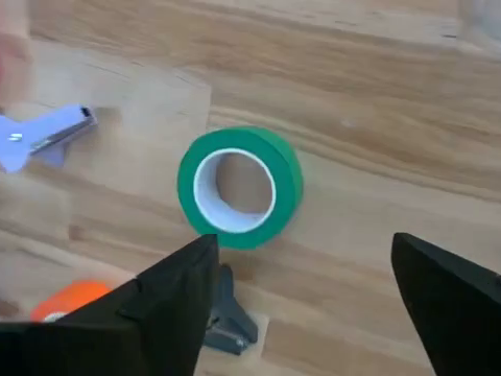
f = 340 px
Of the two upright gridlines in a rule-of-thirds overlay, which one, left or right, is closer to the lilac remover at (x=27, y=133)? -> left
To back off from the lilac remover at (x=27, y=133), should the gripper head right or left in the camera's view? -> right
